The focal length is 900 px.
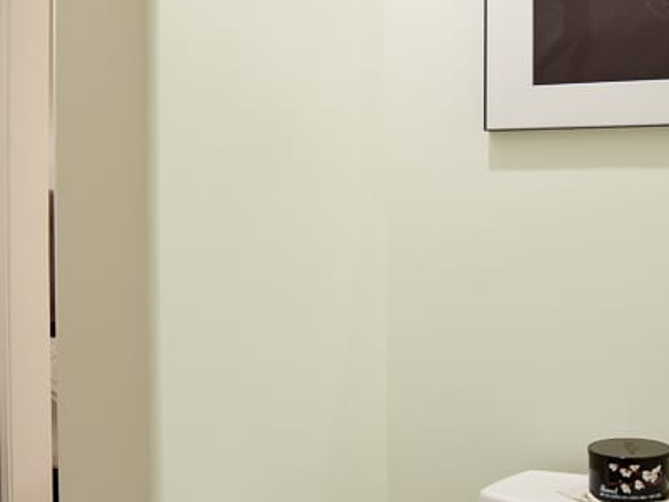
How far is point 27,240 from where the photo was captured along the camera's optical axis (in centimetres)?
214

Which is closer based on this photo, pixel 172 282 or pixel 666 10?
pixel 172 282

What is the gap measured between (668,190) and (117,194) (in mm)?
914

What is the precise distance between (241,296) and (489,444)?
62cm

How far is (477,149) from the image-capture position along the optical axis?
164 centimetres

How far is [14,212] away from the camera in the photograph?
211cm

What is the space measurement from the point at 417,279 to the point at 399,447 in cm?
33

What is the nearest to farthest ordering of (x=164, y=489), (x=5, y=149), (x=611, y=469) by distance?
1. (x=164, y=489)
2. (x=611, y=469)
3. (x=5, y=149)

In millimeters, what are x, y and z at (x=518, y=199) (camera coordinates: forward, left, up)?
(1612, -335, 94)

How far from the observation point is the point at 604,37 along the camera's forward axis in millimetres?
1517

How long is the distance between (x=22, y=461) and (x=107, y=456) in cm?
112

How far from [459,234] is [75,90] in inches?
30.4

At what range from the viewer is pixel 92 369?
1152 mm

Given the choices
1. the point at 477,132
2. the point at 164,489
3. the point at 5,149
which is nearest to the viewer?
the point at 164,489

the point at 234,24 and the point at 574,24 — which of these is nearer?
the point at 234,24

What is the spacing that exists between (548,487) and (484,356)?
0.96ft

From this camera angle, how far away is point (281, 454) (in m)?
1.38

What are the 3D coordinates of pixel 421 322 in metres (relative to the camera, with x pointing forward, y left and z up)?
(1.70, -0.17, -0.14)

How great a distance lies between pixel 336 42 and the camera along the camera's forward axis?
155 cm

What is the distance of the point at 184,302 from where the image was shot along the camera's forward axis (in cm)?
116

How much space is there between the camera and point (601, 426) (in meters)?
1.55

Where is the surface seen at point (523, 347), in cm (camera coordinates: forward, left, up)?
(161, -34, -18)
